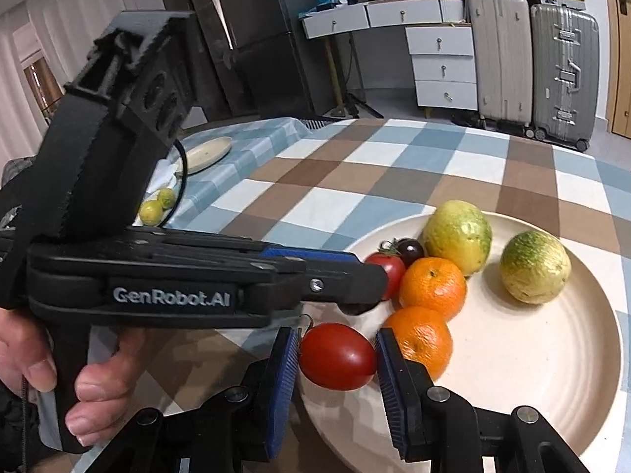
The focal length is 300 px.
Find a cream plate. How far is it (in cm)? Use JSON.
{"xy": [555, 358], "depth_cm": 14.2}
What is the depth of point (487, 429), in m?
0.067
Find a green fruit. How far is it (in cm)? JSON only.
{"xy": [536, 262], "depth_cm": 14.8}
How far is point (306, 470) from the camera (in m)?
0.138
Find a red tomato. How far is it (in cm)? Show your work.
Position in the image: (336, 358)
Edges: (335, 390), (341, 323)
Span in the image = sqrt((341 - 335)**2 + (390 - 323)**2) = 67 px
Actual span ~ 2.7 cm
Distance = focal length * actual span / span in the image = 300 * 2.7 / 67 = 12.1 cm
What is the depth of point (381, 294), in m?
0.147
